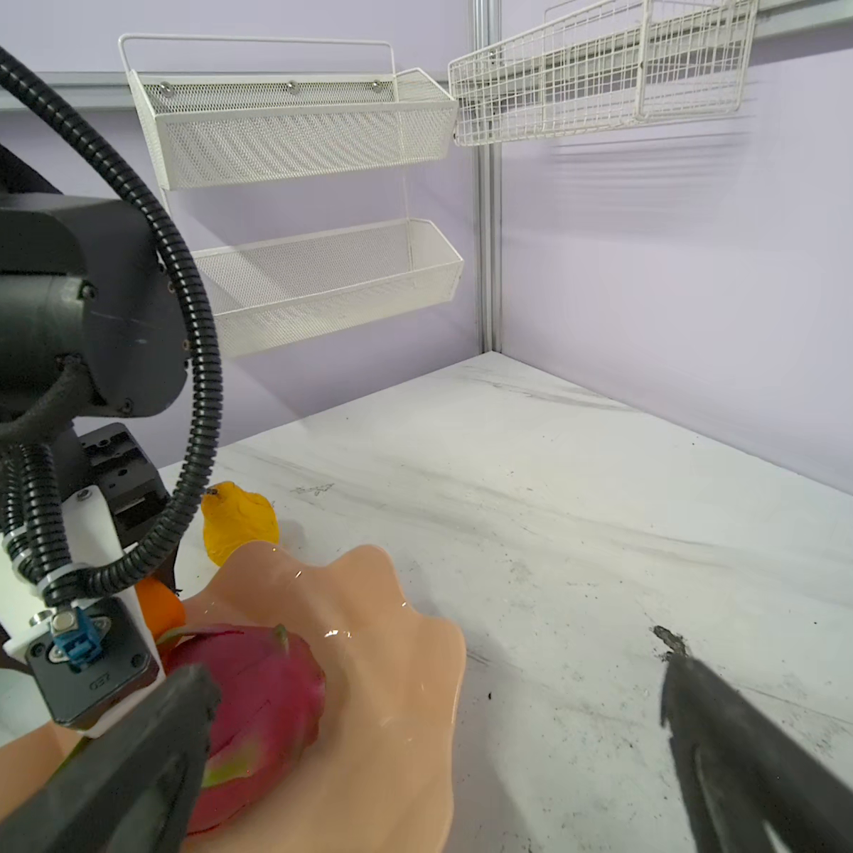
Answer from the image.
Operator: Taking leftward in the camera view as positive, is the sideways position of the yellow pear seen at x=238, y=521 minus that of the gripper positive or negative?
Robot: Positive.
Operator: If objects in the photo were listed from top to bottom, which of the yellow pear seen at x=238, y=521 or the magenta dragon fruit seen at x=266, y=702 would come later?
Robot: The magenta dragon fruit.
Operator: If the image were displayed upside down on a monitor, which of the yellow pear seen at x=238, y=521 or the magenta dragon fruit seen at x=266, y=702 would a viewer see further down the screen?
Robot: The yellow pear.
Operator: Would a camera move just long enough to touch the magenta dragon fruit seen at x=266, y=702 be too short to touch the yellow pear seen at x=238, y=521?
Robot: Yes.
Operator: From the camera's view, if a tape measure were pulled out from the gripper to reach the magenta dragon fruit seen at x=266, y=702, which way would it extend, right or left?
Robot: Left.
